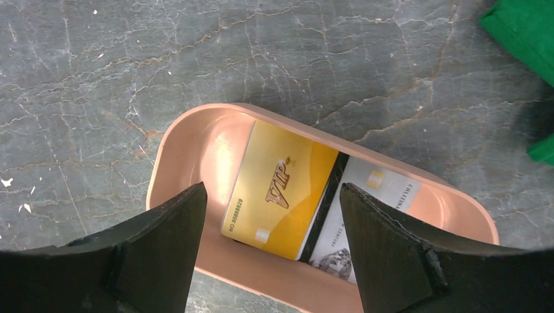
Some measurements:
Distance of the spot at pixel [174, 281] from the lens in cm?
roughly 10.3 centimeters

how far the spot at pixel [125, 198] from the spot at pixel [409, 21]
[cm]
roughly 22.8 centimeters

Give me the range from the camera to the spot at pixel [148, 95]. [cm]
roughly 19.4 centimeters

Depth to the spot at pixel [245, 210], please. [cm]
roughly 18.7 centimeters

